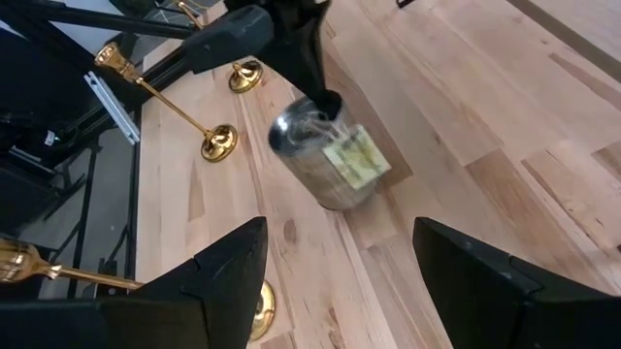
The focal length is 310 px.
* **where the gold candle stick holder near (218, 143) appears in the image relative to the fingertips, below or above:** above
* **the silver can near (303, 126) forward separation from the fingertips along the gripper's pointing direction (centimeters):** 18
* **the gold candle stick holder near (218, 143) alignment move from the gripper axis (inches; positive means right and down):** [-6, 3]
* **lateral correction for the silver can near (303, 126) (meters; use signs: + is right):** -0.02
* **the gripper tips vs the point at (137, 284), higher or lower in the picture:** higher
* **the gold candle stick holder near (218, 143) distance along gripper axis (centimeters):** 37
